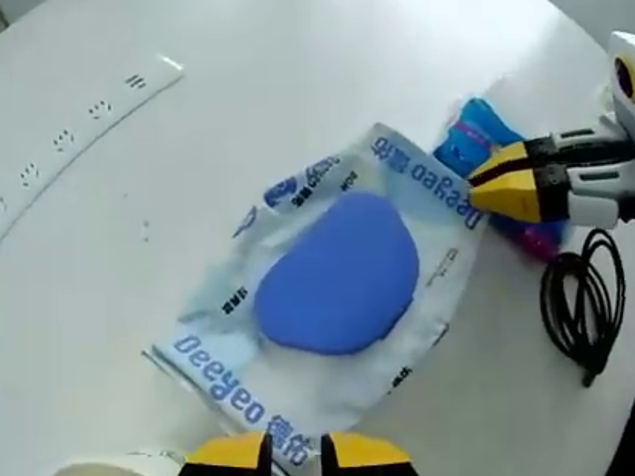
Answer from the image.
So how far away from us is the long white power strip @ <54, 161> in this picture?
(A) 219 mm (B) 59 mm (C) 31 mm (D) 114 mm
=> A
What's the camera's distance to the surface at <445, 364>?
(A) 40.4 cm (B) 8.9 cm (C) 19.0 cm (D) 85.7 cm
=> C
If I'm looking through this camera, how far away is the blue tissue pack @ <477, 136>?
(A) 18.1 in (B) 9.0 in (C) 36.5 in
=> B
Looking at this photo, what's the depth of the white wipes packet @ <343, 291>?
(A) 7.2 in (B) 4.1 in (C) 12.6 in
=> A
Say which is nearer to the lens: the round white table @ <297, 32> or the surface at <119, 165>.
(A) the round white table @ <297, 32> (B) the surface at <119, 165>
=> B
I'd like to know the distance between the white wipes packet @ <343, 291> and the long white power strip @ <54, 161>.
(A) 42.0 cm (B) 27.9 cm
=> B
